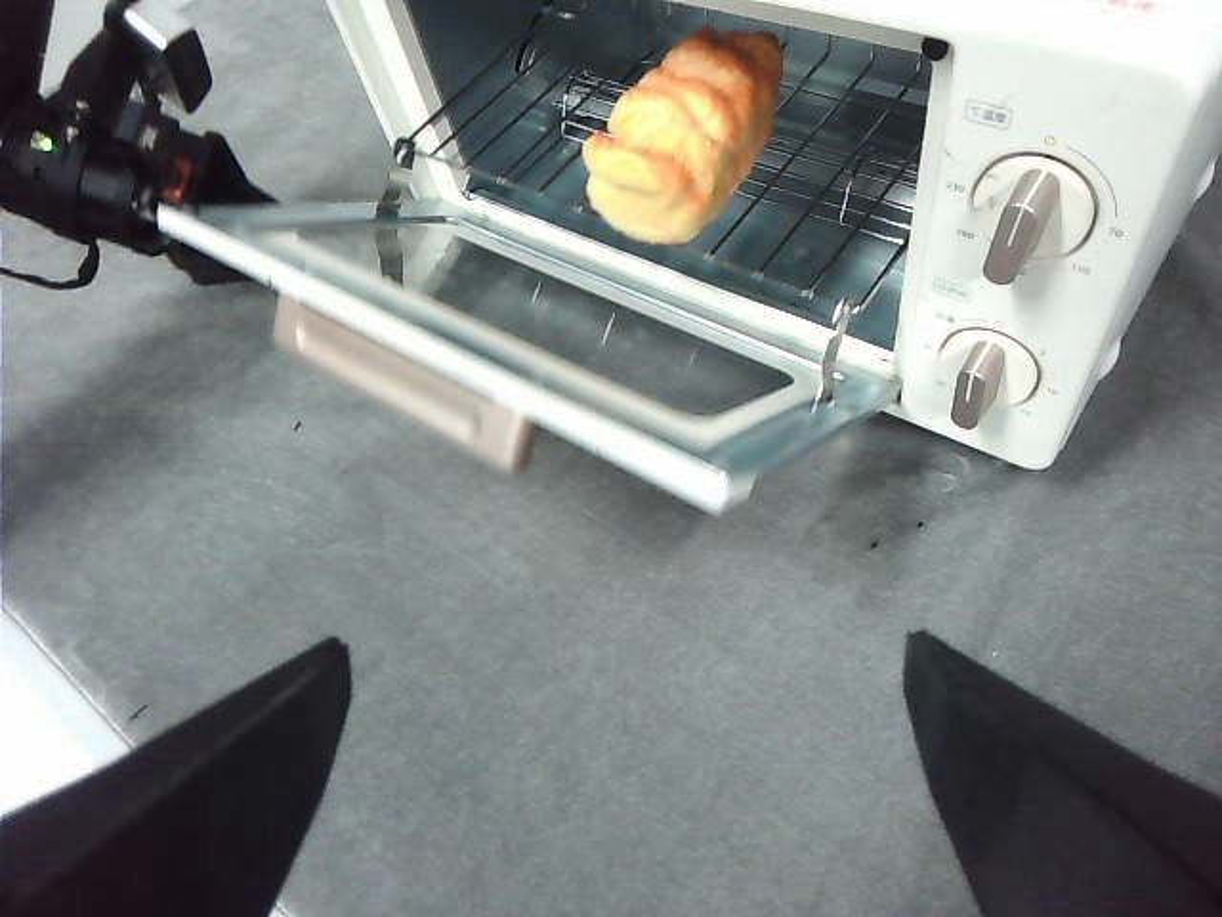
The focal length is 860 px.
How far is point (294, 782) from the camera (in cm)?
10.5
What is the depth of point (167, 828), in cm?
8.2
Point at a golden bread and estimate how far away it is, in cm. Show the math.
Location: (684, 130)
Edges: (635, 86), (748, 173)
Span in the image = √((748 − 635)² + (173 − 86)²) = 143 px
True span ≈ 6.1 cm
Distance from the camera = focal length × true span / span in the image = 860 × 6.1 / 143 = 36.7 cm
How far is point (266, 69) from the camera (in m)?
0.690
